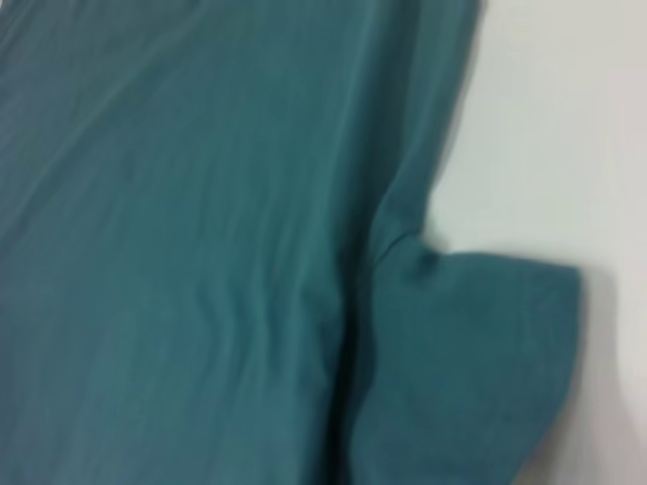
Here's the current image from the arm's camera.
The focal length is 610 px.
Question: How much distance separates the camera from the spot at (555,313) in centimetres? Format: JSON
Answer: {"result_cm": 23}

Question: How much distance separates the camera from the spot at (456,158) in centimetres? Format: JSON
Answer: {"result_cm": 28}

Question: How much distance separates the camera from the spot at (401,467) in centimetres? Format: JSON
Answer: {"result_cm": 24}

